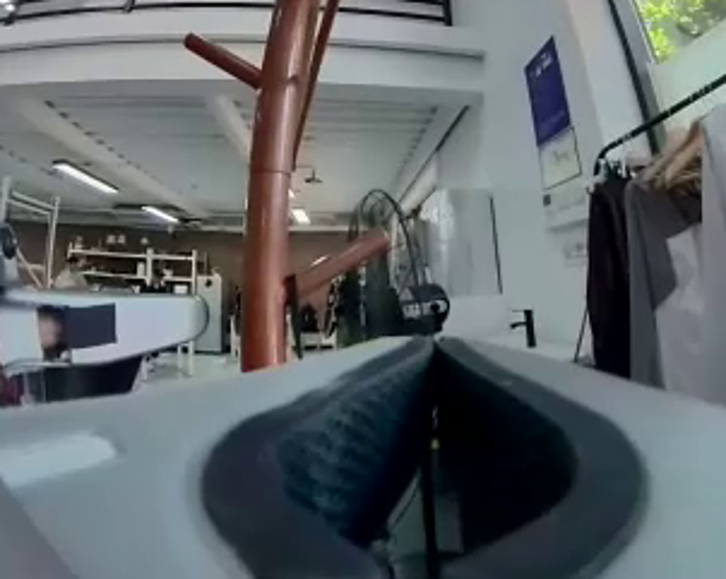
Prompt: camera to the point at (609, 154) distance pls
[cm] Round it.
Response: 97 cm

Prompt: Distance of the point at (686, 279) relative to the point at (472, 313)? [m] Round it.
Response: 1.26 m

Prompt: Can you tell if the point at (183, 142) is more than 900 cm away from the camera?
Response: No

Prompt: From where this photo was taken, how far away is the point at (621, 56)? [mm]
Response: 1025 mm

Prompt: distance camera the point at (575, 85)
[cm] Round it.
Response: 110 cm

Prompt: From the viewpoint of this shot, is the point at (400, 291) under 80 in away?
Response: Yes

